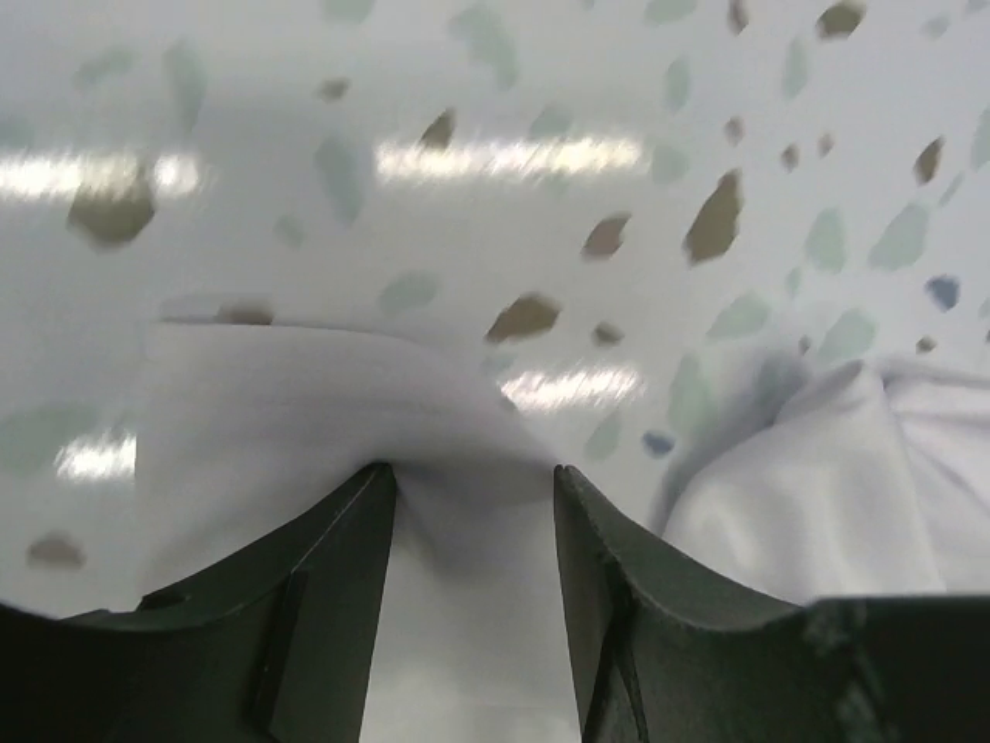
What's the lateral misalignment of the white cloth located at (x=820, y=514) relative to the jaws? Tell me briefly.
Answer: That's 11 centimetres to the right.
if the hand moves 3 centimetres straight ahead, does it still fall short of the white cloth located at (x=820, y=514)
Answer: Nope.
